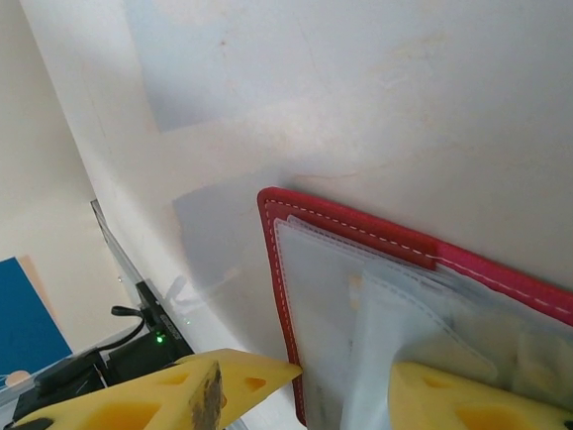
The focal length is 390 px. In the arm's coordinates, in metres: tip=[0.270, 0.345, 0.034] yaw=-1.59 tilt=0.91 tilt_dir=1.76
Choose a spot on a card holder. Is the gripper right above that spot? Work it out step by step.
Card holder: pixel (362, 227)
Going straight down, the gripper lands at: (349, 346)
Gap right in the image ≈ -0.008 m (as if seen from straight overhead; perspective puts the point's pixel right of the landing spot)
Gap up in the image ≈ 0.030 m
Image right, in the arm's axes = (cos(yaw), sin(yaw)) = (cos(-1.59), sin(-1.59)) = (-0.019, -1.000)
Image up, in the arm's axes = (-sin(yaw), cos(yaw)) = (1.000, -0.019)
Move = gap right * image right + gap up * image up = -0.008 * (-0.019, -1.000) + 0.030 * (1.000, -0.019) = (0.030, 0.007) m
Target = tip + move = (0.270, 0.345) + (0.030, 0.007) = (0.300, 0.352) m
Length of the move = sqrt(0.030^2 + 0.007^2) = 0.031 m
Lined up (within 0.02 m)? 0.031 >= 0.02, so no
